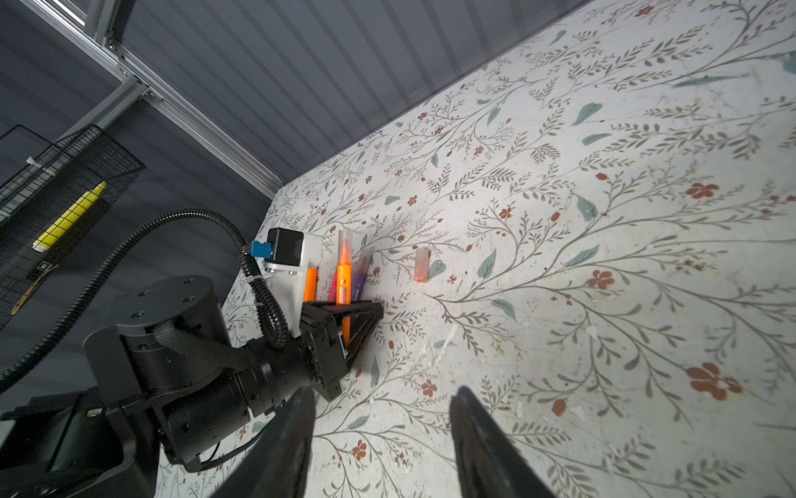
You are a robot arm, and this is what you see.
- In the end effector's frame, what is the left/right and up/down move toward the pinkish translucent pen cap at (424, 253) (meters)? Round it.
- The gripper should go 0.05 m right and 0.07 m down.
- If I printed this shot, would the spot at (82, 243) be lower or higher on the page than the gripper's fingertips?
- The spot at (82, 243) is higher in the shot.
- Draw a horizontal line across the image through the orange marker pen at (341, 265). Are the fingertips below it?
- Yes.
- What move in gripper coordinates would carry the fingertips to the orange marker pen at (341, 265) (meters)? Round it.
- In the end effector's frame, the offset from the fingertips to the orange marker pen at (341, 265) is 0.05 m left, 0.08 m down and 0.22 m forward.
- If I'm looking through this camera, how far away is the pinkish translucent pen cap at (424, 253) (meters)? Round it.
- 0.33 m from the camera.
